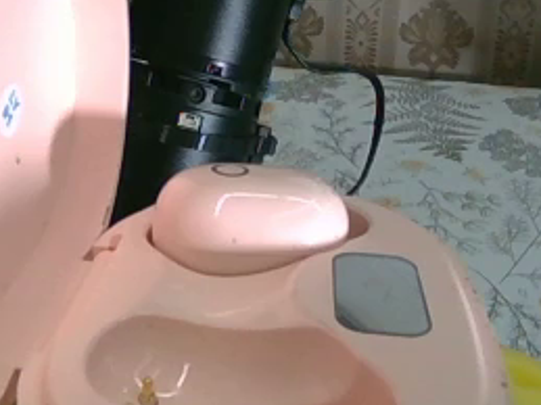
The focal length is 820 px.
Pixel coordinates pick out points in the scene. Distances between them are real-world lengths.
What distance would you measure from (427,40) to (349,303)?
71.5cm

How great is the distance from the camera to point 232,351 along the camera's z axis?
0.234 feet

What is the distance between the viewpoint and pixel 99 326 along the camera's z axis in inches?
2.83

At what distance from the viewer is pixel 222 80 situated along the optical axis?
0.272 m

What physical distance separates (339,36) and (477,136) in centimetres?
20.7

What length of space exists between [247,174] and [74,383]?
3.2 centimetres

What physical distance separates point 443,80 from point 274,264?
0.720 metres

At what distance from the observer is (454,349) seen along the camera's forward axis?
7.1 cm

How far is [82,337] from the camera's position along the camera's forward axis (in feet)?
0.232

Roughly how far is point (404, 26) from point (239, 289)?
71.1cm

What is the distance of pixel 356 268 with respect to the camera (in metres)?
0.083

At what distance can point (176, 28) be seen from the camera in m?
0.267

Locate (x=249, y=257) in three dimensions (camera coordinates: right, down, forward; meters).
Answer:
(-0.002, 0.005, 0.083)

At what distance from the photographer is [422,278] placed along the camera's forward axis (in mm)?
82

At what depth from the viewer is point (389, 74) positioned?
782 mm

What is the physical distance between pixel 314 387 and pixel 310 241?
2.0 cm

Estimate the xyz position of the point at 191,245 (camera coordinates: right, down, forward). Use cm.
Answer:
(-0.8, 0.4, 8.2)

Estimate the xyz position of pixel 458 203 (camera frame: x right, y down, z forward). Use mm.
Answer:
(122, 0, 536)
